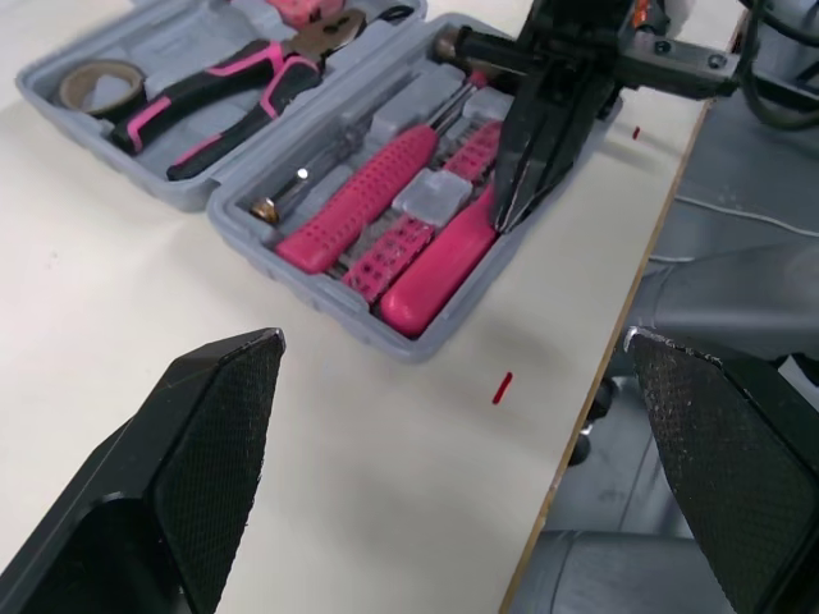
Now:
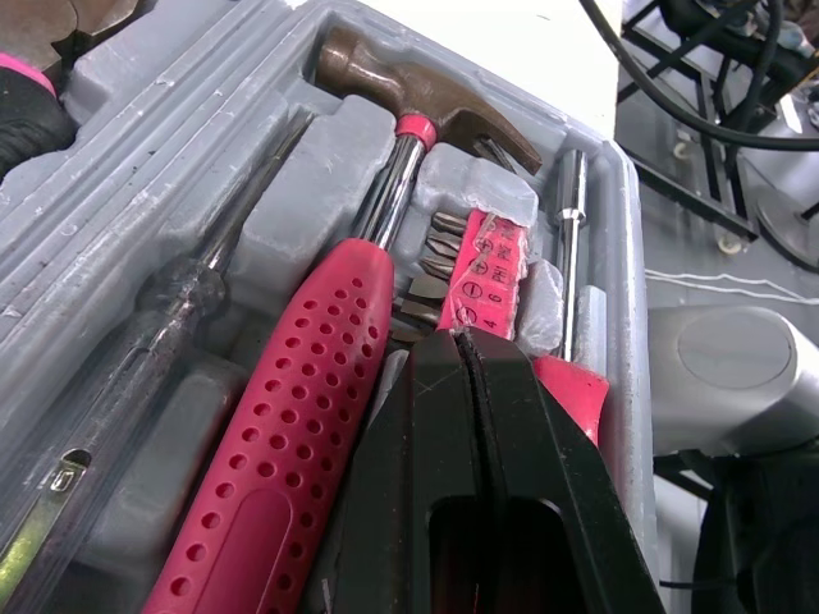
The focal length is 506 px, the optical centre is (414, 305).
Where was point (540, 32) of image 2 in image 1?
hidden
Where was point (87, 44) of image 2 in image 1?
[331, 52]
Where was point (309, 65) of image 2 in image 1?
[429, 51]
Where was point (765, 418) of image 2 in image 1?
out of view
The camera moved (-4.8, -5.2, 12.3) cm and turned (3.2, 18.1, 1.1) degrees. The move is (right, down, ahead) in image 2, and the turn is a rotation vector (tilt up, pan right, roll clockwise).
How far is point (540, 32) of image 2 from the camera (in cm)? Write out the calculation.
Match in image 1: hidden, so can't triangulate
Depth ≈ 24.5 cm
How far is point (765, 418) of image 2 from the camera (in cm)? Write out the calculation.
Match in image 1: out of view, so can't triangulate
Depth ≈ 24.6 cm
